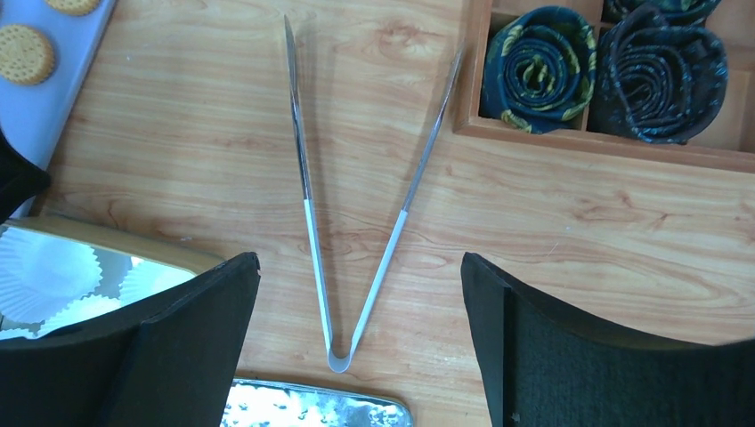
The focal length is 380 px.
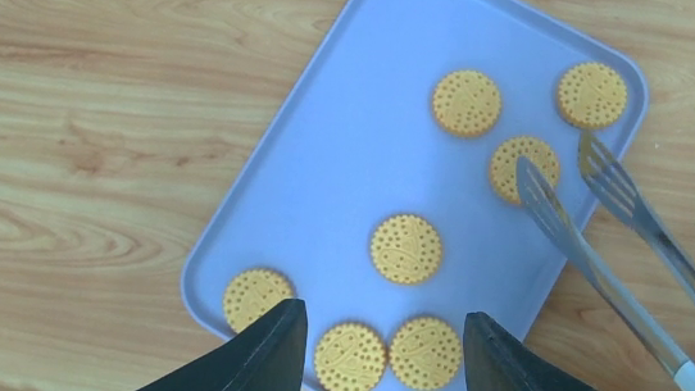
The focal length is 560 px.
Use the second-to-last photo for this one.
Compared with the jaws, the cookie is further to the left in the image.
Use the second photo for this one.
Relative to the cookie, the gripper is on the left.
